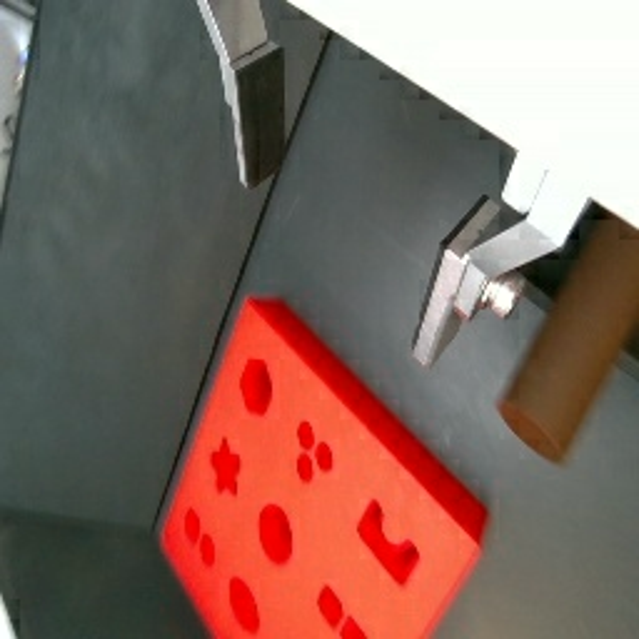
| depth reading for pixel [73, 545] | 0.450 m |
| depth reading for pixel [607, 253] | 0.199 m |
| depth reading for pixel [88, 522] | 0.472 m |
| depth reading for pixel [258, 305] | 0.345 m |
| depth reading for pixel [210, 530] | 0.374 m |
